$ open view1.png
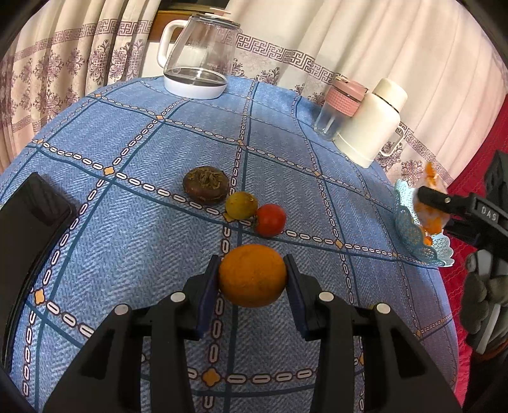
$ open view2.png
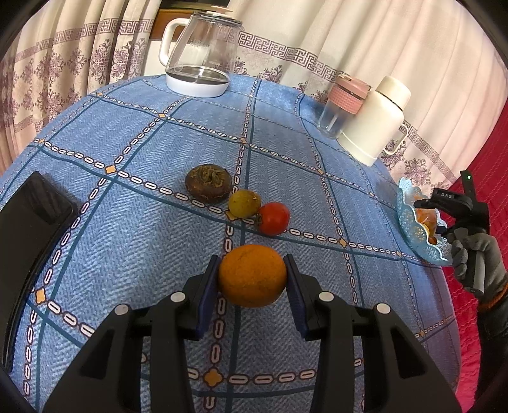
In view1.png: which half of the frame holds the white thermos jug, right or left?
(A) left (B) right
B
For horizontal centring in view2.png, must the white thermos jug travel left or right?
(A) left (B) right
A
